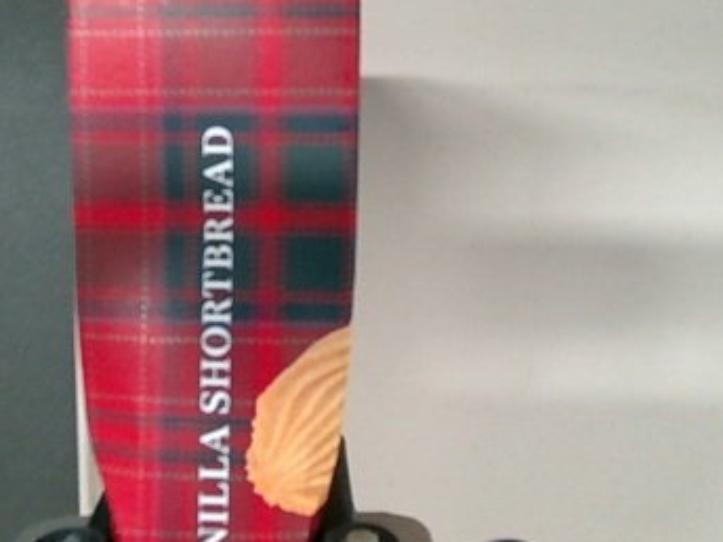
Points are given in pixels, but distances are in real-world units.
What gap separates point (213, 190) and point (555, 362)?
7.55 inches

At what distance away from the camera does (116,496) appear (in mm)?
125

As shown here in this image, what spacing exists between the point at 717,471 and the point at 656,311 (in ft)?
0.194

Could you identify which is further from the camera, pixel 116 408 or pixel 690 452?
pixel 690 452

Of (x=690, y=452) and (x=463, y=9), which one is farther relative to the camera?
(x=690, y=452)

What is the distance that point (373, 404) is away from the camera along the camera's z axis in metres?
0.278

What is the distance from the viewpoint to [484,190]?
272mm

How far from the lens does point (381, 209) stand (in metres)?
0.270

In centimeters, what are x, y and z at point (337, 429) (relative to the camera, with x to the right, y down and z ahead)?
(-0.4, 2.4, 12.6)

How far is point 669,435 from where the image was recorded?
11.38 inches

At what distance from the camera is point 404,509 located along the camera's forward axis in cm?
28.4

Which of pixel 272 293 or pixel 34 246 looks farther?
pixel 34 246

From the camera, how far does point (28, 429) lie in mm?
273

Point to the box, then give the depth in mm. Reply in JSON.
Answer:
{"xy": [221, 263], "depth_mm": 118}

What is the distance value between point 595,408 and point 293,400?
0.609 ft

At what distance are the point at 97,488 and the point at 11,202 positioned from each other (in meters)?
0.097

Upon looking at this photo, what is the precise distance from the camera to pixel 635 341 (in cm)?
28.3

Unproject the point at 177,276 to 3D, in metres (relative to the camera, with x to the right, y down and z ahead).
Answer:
(-0.027, 0.001, 0.119)
